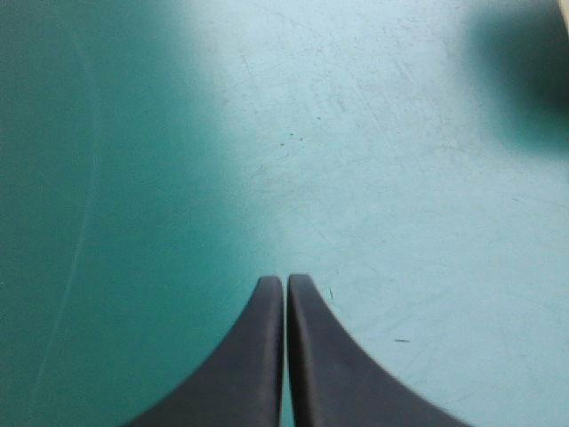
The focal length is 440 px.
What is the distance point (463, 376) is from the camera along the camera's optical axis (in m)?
0.257

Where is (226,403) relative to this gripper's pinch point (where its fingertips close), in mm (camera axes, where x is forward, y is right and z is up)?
(-56, -9, 1)

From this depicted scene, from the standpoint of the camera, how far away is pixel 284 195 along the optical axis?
1.141 feet

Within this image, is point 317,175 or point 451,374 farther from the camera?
point 317,175

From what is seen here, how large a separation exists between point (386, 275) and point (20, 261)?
272 millimetres

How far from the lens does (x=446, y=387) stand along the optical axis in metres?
0.255

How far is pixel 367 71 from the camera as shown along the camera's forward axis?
1.389 ft

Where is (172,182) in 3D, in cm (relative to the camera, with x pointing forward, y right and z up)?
(36.8, -9.1, 0.8)

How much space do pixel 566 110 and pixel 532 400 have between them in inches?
9.39

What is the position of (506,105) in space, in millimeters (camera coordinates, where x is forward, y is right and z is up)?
(377, 191, 73)

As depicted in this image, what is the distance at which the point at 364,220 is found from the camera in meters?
0.326

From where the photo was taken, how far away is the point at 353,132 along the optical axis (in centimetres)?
37.9

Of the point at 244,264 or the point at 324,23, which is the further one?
the point at 324,23

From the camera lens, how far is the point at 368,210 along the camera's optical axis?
0.330 metres

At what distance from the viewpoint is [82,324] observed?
0.304 meters

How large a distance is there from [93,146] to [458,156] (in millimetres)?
316

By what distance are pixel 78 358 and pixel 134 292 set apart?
5.2 cm

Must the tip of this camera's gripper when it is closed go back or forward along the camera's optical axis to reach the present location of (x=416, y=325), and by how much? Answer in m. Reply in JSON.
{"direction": "forward", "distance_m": 0.157}

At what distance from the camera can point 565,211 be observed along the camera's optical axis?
0.311m

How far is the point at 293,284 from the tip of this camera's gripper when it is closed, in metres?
0.012

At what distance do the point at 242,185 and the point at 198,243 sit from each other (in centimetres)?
6.0

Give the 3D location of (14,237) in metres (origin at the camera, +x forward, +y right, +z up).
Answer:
(0.353, -0.211, -0.036)

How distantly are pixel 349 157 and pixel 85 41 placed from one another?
0.342 metres

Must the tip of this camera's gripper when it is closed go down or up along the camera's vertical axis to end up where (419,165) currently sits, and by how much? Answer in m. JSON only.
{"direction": "up", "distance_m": 0.053}
